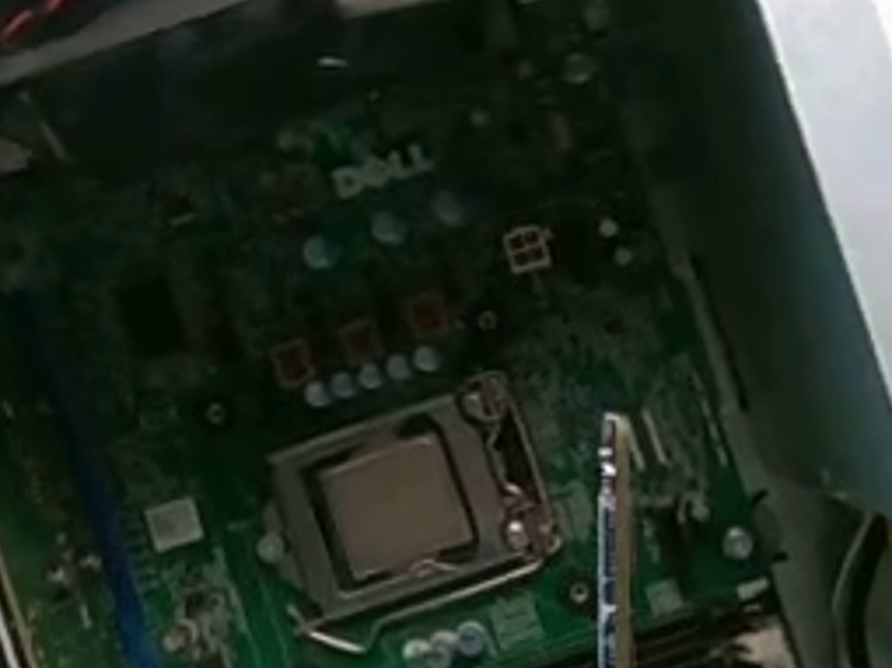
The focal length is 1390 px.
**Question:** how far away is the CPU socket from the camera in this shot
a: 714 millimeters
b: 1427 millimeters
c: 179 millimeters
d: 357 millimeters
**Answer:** d

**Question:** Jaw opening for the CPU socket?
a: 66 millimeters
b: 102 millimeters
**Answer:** a

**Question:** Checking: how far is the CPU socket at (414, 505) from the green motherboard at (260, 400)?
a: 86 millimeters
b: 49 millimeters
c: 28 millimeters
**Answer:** b

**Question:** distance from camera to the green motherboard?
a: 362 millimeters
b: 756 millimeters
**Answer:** a

